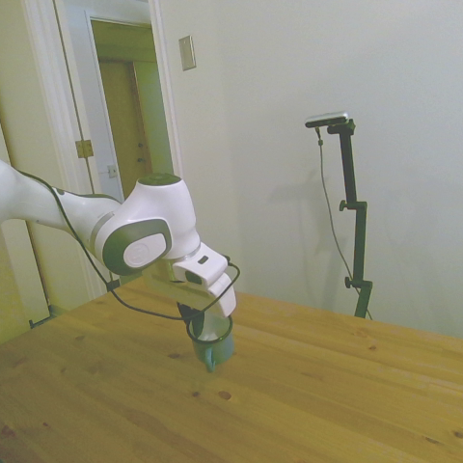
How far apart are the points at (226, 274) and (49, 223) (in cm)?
29.8
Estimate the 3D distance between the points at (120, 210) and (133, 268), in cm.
9.0
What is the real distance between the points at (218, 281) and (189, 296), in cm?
8.0
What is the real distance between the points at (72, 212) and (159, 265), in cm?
16.6
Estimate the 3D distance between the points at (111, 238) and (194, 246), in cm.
15.0
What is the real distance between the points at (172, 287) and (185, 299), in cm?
3.4
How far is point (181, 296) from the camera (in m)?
0.706
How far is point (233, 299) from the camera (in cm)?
66.4
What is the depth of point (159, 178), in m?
0.588
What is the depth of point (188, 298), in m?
0.696
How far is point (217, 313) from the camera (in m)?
0.664
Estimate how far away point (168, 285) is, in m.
0.714
